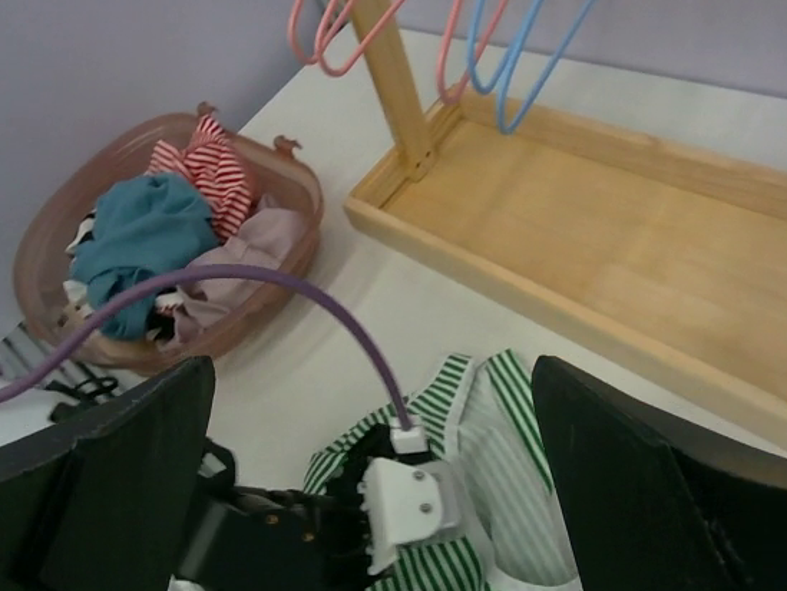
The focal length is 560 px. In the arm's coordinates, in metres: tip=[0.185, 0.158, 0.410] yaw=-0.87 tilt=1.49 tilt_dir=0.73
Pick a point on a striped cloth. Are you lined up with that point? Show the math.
Striped cloth: pixel (505, 574)
Where the gripper would land if lowered straight down: (519, 576)
Offset right in the image ≈ -0.006 m
Offset up in the image ≈ -0.005 m
Image right, in the arm's axes = (cos(yaw), sin(yaw)) = (cos(-0.87), sin(-0.87)) = (0.645, -0.764)
Image up, in the arm's axes = (-sin(yaw), cos(yaw)) = (0.764, 0.645)
Move = offset right · image right + offset up · image up = -0.006 · (0.645, -0.764) + (-0.005) · (0.764, 0.645) = (-0.008, 0.001) m
Target = tip + move = (0.185, 0.158) + (-0.008, 0.001) = (0.177, 0.159) m
Distance to move = √((-0.008)² + 0.001²) = 0.008 m
Lined up (within 0.02 m)? 0.008 < 0.02, so yes
